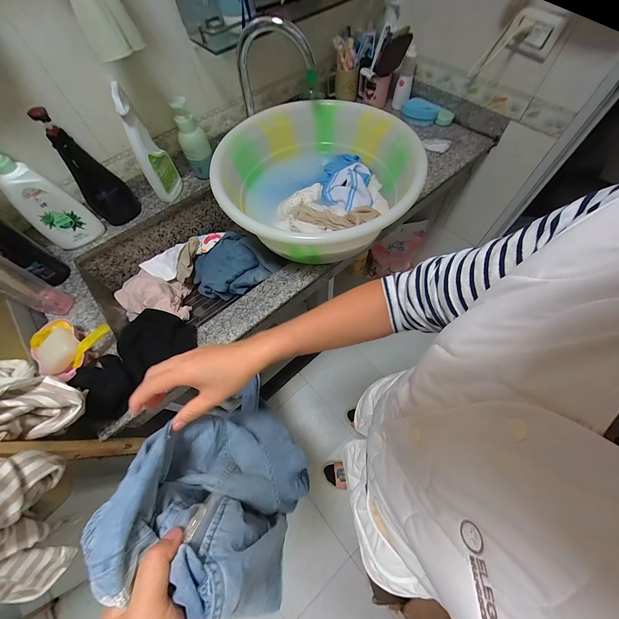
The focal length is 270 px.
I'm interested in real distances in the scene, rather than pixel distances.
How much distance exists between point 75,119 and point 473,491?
0.936 meters

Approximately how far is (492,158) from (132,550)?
4.040 ft

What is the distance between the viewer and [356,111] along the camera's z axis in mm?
662

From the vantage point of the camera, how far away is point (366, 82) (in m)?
0.877

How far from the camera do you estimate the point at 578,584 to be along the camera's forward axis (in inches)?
4.80

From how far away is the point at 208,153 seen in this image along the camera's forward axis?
75.9cm

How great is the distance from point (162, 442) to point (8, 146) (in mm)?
742

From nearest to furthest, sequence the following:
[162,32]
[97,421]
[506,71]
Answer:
[97,421]
[162,32]
[506,71]

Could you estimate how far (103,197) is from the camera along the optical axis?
2.252 feet

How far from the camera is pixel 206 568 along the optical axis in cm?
20.7

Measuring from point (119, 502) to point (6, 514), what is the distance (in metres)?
0.222

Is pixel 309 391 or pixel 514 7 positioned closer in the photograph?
pixel 514 7

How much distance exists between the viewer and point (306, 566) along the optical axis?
100.9 cm

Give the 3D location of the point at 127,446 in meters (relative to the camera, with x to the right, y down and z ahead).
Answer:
(-0.378, 0.284, 0.554)

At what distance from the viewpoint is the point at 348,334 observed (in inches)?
13.53

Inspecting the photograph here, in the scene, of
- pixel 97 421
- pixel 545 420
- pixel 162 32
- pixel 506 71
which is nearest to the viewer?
pixel 545 420

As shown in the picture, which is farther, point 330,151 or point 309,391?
point 309,391

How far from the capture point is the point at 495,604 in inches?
5.95

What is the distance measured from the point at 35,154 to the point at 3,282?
0.290 meters

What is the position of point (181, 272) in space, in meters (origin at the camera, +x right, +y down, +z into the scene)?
(-0.366, -0.107, 0.765)

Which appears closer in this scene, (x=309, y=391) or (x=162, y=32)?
(x=162, y=32)

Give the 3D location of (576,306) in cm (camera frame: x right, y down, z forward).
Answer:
(16.5, -0.2, 16.5)

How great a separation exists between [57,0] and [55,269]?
0.510 m
